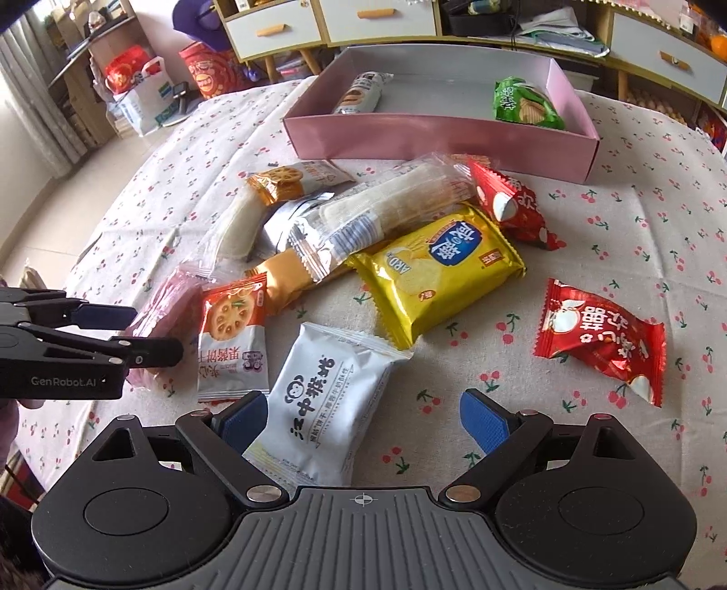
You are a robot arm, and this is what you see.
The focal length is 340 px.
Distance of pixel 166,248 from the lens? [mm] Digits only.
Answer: 261
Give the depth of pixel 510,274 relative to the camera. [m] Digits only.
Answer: 0.176
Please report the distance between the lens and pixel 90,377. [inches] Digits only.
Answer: 4.3
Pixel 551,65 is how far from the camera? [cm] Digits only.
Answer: 26.8
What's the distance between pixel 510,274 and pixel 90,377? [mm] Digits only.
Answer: 216
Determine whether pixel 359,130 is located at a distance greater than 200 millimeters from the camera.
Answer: yes
